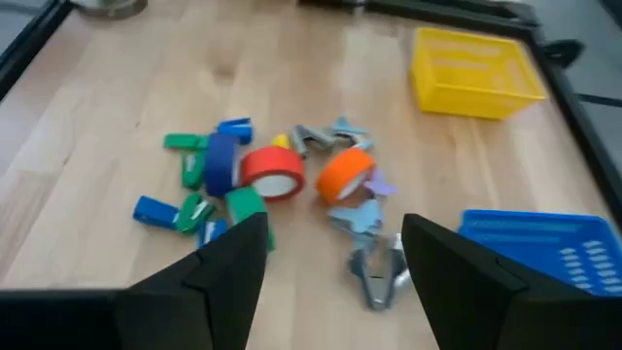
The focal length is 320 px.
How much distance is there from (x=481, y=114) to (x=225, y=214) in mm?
356

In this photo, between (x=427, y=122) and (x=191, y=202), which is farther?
(x=427, y=122)

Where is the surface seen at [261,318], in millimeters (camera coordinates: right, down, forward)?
(-41, 122, 267)

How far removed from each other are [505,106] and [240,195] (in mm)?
360

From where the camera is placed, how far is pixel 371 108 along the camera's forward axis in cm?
41.4

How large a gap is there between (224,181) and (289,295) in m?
0.12

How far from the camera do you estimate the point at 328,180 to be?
0.963 feet

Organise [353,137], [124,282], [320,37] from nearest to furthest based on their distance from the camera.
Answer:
1. [124,282]
2. [353,137]
3. [320,37]

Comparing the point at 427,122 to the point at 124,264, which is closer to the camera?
the point at 124,264

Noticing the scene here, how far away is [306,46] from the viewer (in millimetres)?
457

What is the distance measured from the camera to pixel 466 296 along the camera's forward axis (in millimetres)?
70

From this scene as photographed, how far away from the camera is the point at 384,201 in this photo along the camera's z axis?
1.130 feet

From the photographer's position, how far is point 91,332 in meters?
0.04

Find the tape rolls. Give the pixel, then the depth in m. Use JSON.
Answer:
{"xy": [269, 170], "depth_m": 0.275}

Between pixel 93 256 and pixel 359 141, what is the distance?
0.28 meters

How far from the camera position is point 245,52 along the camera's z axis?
431 mm

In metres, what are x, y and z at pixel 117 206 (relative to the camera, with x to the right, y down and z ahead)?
(-0.182, 0.031, 0.297)

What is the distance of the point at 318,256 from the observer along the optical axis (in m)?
0.30
